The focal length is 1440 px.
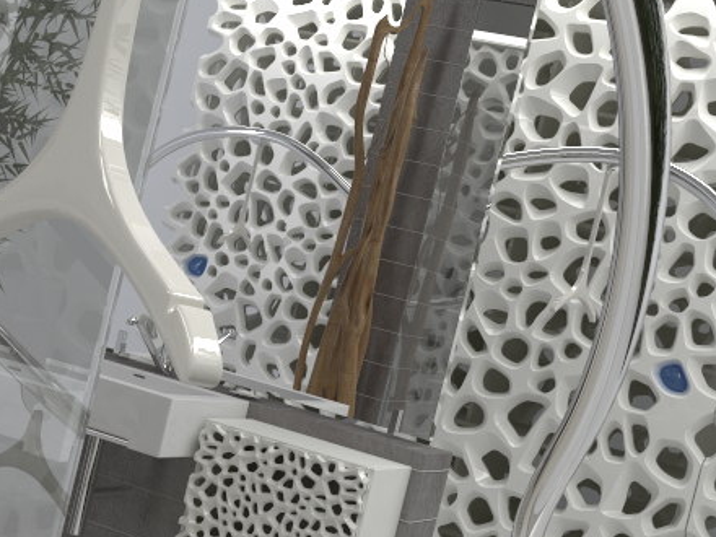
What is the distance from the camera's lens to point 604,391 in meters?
2.09

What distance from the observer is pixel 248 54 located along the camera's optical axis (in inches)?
162

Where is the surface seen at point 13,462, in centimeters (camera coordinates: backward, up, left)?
(-213, -29, 51)

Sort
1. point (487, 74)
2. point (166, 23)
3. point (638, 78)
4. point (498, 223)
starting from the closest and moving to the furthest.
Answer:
point (638, 78)
point (166, 23)
point (487, 74)
point (498, 223)

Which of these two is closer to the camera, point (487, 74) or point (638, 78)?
point (638, 78)

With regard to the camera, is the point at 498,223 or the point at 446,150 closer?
the point at 446,150

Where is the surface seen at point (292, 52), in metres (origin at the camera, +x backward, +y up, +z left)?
(-4.06, 0.60, 0.18)

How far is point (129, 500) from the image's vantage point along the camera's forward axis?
398 centimetres

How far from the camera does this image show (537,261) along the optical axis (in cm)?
605

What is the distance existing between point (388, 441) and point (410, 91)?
3.10 feet

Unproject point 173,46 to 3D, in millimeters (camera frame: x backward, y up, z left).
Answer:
(-2272, 344, 286)

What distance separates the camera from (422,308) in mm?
3821

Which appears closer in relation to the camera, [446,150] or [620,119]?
[620,119]

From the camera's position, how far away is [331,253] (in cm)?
395

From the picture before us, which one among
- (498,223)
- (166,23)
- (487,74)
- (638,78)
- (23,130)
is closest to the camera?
(638,78)

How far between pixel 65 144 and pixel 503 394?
5.21m

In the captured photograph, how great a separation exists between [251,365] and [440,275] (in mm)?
605

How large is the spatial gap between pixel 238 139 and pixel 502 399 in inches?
92.5

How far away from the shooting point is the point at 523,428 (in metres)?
6.71

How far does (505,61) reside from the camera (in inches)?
149

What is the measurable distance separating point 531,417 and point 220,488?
384cm

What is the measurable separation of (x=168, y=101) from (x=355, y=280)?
2.63 feet

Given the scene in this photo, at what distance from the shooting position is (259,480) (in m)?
3.53
